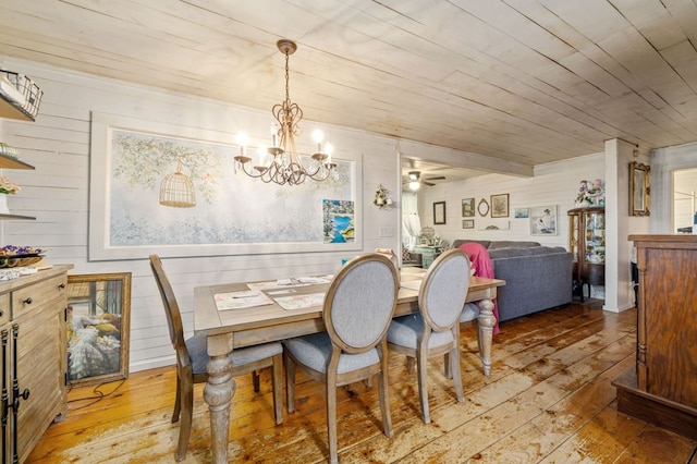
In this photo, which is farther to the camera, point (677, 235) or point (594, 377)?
point (594, 377)

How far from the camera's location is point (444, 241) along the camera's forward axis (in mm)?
7520

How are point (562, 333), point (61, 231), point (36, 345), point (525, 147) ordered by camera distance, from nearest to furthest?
point (36, 345) < point (61, 231) < point (562, 333) < point (525, 147)

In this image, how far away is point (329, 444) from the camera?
4.95 feet

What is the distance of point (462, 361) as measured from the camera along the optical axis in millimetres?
2670

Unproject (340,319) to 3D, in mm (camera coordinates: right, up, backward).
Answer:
(-40, -426, -1499)

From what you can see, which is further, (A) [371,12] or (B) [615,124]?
(B) [615,124]

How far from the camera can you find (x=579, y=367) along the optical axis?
2.51 meters

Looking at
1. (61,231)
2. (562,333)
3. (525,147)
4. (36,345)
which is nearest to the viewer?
(36,345)

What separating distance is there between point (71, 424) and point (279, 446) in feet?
4.27

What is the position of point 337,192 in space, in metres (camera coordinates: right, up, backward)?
(-0.13, 0.45, -3.49)

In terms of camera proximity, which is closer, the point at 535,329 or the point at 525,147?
the point at 535,329

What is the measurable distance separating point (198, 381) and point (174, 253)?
4.71ft

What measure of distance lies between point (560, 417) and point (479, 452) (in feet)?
2.19

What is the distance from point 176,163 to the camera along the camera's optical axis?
2.69 metres

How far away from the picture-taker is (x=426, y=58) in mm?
2176

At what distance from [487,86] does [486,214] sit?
14.8ft

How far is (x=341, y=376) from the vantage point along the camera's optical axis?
156 cm

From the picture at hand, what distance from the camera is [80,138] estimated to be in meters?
2.36

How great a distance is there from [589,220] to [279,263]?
15.6 feet

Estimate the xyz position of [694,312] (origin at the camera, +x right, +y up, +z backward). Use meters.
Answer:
(1.86, -0.43, -1.66)

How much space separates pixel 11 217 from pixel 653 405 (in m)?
3.66

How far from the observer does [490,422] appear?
1.83m
